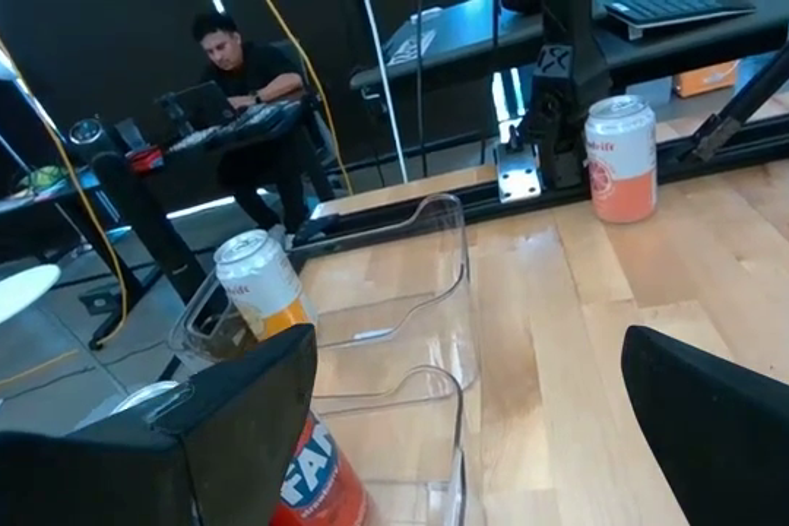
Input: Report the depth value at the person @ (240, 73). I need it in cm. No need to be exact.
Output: It's roughly 252 cm from the lens.
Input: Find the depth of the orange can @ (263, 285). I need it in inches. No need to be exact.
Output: 17 in from the camera.
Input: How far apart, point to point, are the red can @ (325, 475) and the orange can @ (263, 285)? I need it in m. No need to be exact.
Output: Somewhere around 0.21 m.
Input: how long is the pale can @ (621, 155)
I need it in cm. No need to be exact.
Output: Roughly 13 cm.
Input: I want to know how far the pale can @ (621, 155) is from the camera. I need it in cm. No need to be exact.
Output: About 47 cm from the camera.
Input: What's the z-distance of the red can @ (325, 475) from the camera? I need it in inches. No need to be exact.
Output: Close to 11 in.
